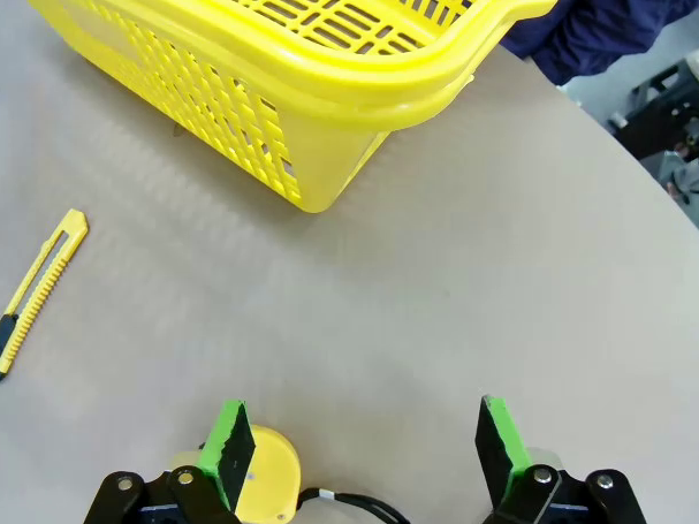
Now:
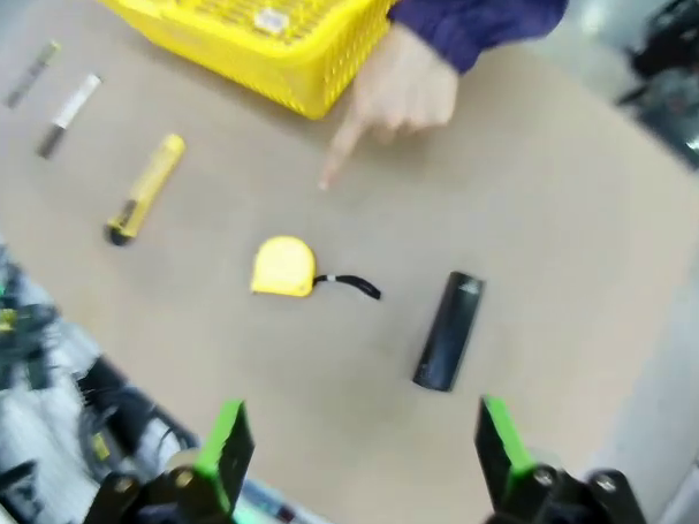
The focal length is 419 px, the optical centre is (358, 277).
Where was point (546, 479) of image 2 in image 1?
on the gripper
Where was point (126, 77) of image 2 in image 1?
[28, 102]
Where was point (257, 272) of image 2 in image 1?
hidden
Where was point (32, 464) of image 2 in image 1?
out of view
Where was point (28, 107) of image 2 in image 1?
out of view
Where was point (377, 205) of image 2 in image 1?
[407, 374]
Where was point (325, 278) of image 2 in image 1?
[316, 493]
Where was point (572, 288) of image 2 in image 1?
[644, 470]
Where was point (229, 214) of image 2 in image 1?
[155, 366]
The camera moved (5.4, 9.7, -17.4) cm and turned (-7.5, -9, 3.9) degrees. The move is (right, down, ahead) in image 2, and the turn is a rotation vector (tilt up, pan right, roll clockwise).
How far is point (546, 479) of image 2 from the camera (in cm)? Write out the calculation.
Same point in image 1: it moves with the camera, so can't triangulate
Depth ~ 8.5 cm
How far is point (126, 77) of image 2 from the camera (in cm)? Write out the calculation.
Same point in image 1: (28, 102)
Lens distortion: too large to triangulate
Depth ~ 45.4 cm
